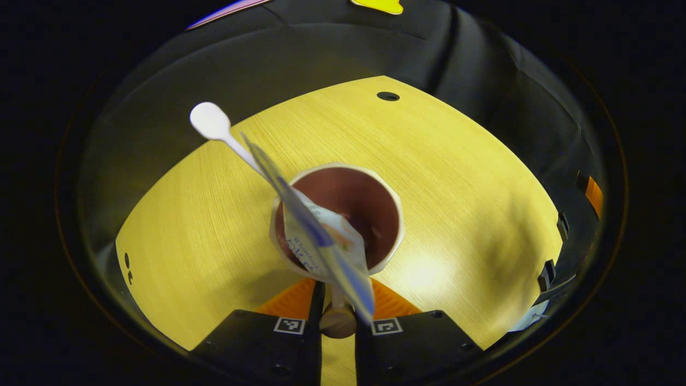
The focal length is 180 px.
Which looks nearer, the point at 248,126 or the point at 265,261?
the point at 265,261

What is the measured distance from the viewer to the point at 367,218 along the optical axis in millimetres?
148

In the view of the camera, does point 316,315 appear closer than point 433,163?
Yes

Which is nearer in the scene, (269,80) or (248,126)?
(269,80)

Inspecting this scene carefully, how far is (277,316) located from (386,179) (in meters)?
0.212

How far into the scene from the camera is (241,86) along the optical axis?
214 mm

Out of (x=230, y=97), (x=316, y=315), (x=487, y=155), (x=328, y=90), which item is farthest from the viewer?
(x=328, y=90)

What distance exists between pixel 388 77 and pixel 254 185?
503 mm

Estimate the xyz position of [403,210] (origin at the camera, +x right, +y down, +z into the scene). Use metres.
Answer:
(0.076, 0.024, 0.208)

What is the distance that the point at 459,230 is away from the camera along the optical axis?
19.2 centimetres

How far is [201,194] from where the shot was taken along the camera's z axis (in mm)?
219

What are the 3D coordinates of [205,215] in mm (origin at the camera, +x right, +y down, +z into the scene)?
(-207, 36, 202)

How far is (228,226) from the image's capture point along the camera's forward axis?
0.641ft

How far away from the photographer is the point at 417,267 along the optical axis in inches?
6.70

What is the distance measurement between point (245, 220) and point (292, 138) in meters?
0.164

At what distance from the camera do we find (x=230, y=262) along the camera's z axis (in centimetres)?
17.3

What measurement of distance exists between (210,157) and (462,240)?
441mm

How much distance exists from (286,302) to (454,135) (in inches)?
15.30

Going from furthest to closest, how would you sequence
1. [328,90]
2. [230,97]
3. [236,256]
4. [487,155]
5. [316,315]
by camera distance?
[328,90], [487,155], [230,97], [236,256], [316,315]

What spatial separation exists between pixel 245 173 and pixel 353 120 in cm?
21.0

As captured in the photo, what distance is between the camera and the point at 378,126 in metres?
0.286

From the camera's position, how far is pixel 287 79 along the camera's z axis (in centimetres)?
26.2

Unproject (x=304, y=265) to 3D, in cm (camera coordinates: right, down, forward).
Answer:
(-2.0, 4.3, 8.4)
